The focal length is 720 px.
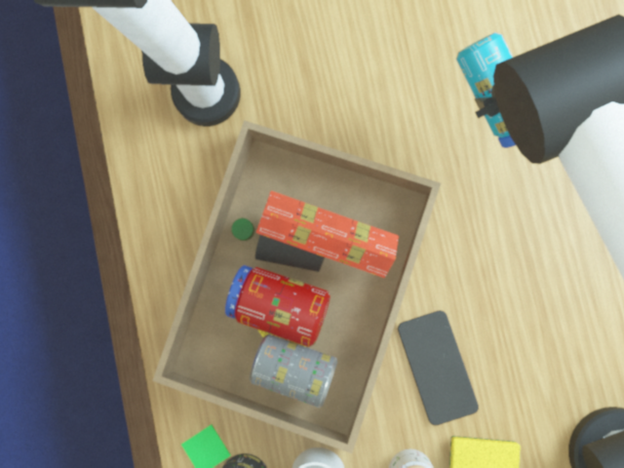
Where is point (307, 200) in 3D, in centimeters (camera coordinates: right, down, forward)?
(-0.7, -5.2, 111.2)

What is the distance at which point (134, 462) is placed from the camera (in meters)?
1.728

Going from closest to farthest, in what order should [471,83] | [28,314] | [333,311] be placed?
[471,83]
[333,311]
[28,314]

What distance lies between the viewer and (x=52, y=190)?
157.1 cm

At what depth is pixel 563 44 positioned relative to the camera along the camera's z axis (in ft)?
2.103

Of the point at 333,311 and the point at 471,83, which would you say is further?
the point at 333,311

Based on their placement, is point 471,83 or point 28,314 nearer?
point 471,83

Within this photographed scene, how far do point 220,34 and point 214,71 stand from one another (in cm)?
22.1

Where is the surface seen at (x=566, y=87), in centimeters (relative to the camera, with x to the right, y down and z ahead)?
(21.7, -12.5, 62.1)

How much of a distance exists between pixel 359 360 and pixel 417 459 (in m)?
0.168

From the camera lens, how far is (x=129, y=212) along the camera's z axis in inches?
44.31

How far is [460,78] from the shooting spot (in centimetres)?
112.4

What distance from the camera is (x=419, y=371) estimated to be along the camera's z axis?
107.4cm

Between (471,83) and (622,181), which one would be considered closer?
(622,181)

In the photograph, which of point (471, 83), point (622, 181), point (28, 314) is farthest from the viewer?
point (28, 314)

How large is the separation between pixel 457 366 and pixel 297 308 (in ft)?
0.870

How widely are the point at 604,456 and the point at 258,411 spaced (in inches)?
17.99

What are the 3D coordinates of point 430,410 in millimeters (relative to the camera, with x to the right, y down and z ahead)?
(174, 261, 1068)

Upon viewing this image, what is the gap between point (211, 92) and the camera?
1050 mm

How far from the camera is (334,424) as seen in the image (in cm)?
107.7

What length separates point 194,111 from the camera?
1.101 meters

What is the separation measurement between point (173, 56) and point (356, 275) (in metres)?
0.437

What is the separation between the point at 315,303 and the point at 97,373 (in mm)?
816
